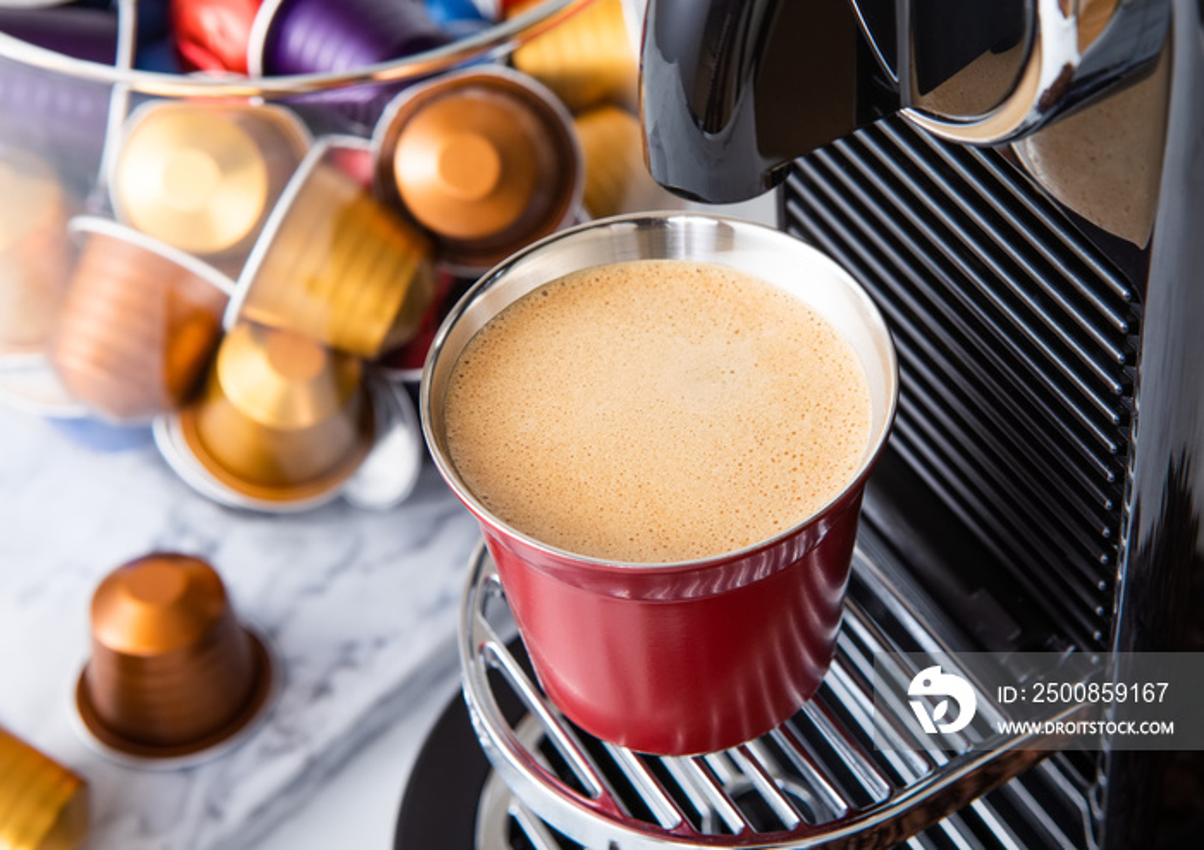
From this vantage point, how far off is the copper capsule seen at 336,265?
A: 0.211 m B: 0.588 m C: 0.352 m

C

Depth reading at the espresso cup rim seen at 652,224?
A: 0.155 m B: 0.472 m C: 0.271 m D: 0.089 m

C

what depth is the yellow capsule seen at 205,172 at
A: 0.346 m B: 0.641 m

A

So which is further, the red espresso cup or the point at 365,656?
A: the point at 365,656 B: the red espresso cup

A

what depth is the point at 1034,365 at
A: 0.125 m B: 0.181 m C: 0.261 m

C

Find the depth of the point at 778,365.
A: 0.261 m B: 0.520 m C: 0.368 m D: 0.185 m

A

